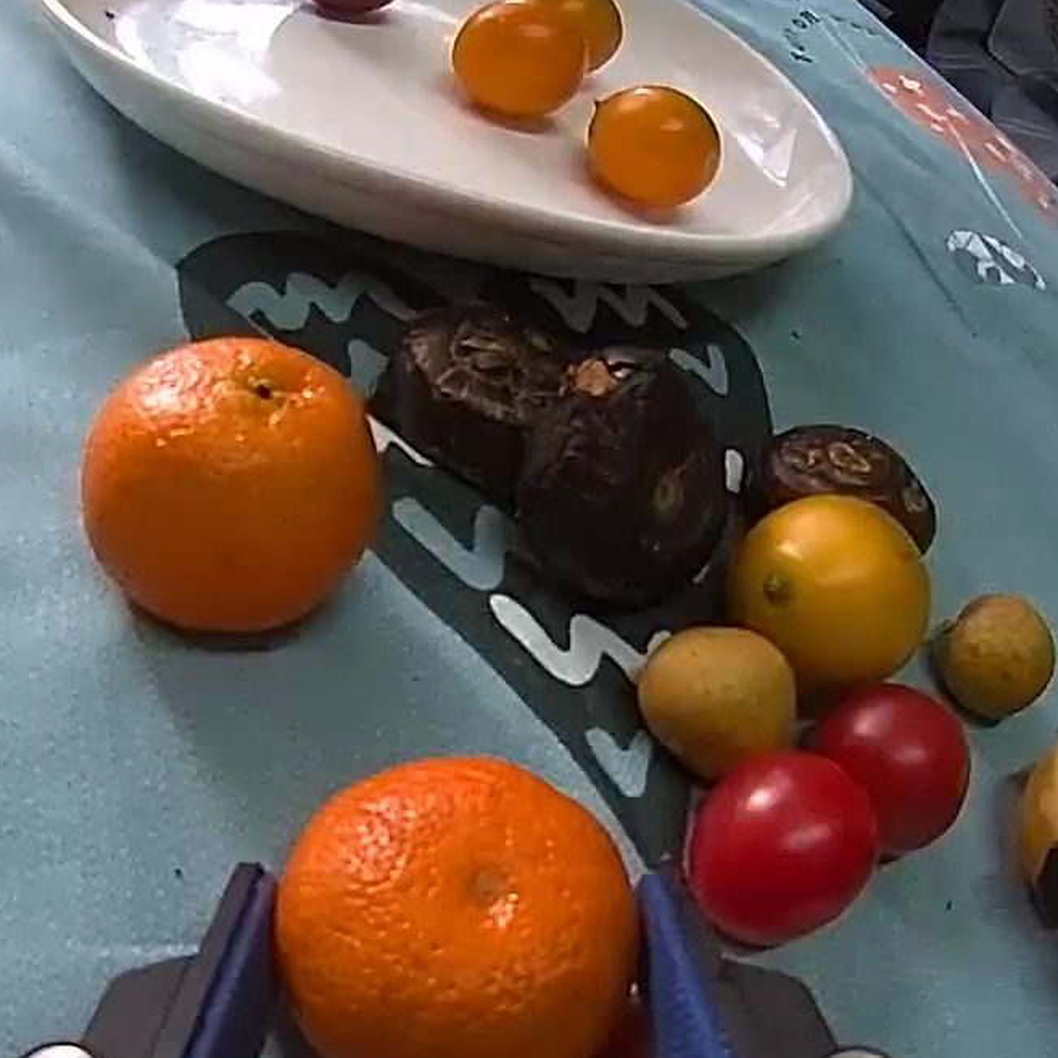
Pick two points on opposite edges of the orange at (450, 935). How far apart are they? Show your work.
Actual size ~ 4.2 cm
Edges: (276, 935), (638, 935)
Size in the image = 638 - 276 = 362 px
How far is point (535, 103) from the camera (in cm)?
25.8
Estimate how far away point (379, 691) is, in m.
0.16
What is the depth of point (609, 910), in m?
0.11
